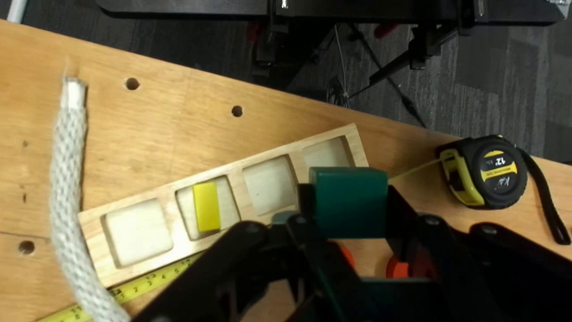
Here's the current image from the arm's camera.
Between the pale rectangular wooden board at column 241, row 192 and the yellow square block at column 206, row 207, what's the distance? Use a full sentence. The pale rectangular wooden board at column 241, row 192 and the yellow square block at column 206, row 207 sit about 3.2 centimeters from each other.
What's the distance to the yellow square block at column 206, row 207 from the camera position? Use a full sentence. Relative to the camera, the yellow square block at column 206, row 207 sits at a depth of 22.2 centimeters.
Can you tell me whether the surface at column 87, row 19 or the surface at column 111, row 196 is closer to the camera? Use a full sentence. From the camera's viewpoint, the closer of the surface at column 87, row 19 and the surface at column 111, row 196 is the surface at column 111, row 196.
